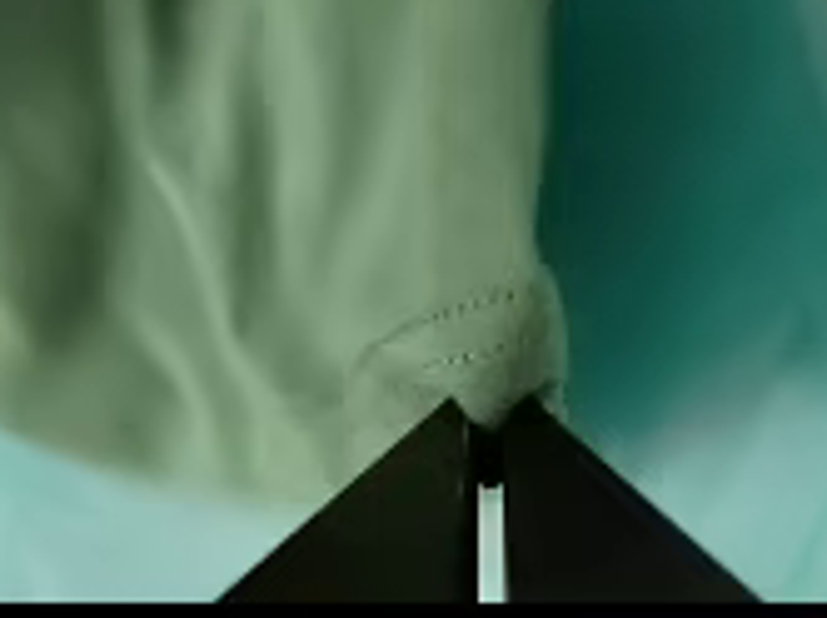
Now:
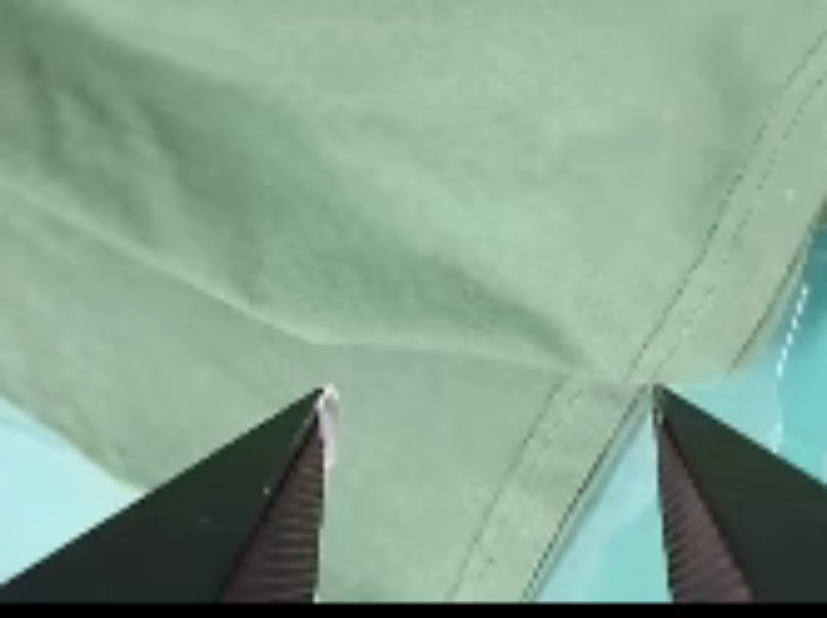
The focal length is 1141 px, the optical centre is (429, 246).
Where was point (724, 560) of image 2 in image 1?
on the gripper
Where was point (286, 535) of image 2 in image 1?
on the gripper
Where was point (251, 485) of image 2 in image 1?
on the gripper
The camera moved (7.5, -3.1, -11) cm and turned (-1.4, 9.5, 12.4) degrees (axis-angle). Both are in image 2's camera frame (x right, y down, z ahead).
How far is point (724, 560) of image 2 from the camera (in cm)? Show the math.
Match in image 1: it moves with the camera, so can't triangulate
Estimated depth: about 12.9 cm
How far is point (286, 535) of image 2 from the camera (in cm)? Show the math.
Match in image 1: it moves with the camera, so can't triangulate
Estimated depth: about 14.2 cm
